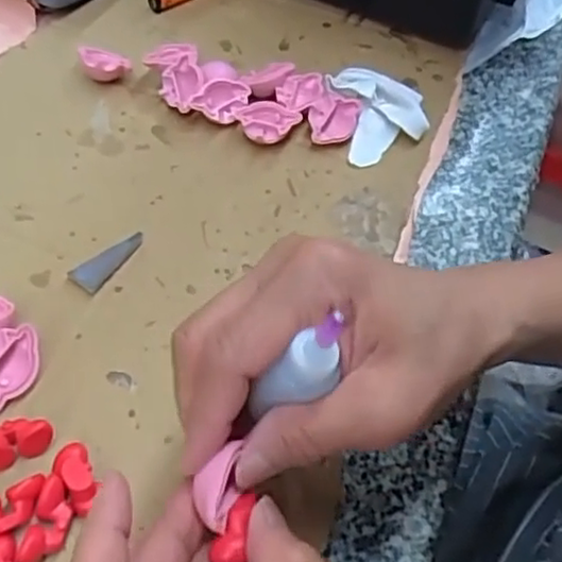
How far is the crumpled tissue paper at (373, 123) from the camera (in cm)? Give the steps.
Endpoints: (350, 67), (374, 164)
Physical span ≈ 6.1 cm
Span in the image = √((374 - 350)² + (164 - 67)²) = 100 px
Focal length ≈ 710 px
Distance = focal length × physical span / span in the image = 710 × 6.1 / 100 = 43.3 cm
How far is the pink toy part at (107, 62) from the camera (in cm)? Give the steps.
Endpoints: (78, 55), (131, 68)
Physical span ≈ 3.4 cm
Span in the image = √((131 - 78)² + (68 - 55)²) = 55 px
Distance = focal length × physical span / span in the image = 710 × 3.4 / 55 = 43.9 cm
